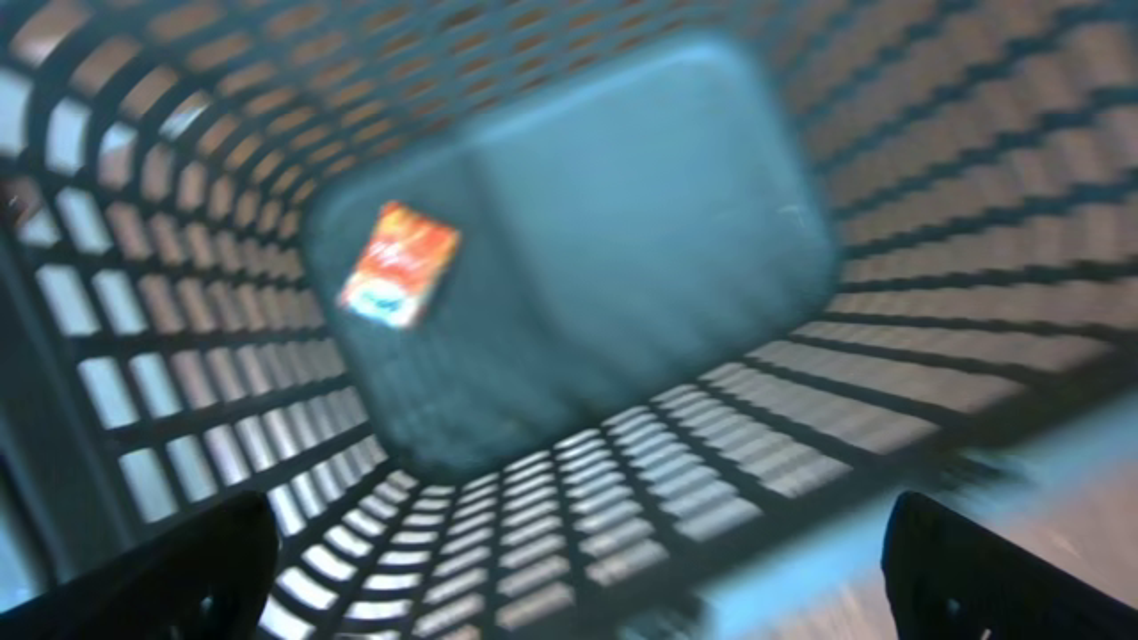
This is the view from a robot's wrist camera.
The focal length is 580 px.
Q: Moving the small orange packet at (413, 246) horizontally to reach the basket at (788, 290): right or left?
A: right
Q: Hey, can you tell me if the small orange packet at (413, 246) is narrower than 5 in? Return a boolean.
A: True
